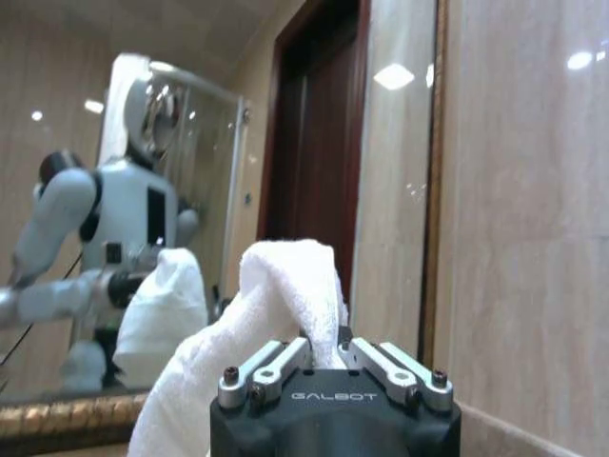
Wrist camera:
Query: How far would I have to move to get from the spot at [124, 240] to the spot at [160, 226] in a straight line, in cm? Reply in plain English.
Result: Roughly 10.1 cm.
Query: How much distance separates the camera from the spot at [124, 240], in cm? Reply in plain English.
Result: Maybe 83.6 cm.
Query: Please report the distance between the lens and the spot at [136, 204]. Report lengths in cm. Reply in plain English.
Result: Depth: 86.4 cm.
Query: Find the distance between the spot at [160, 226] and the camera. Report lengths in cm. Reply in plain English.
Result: 90.7 cm, roughly.
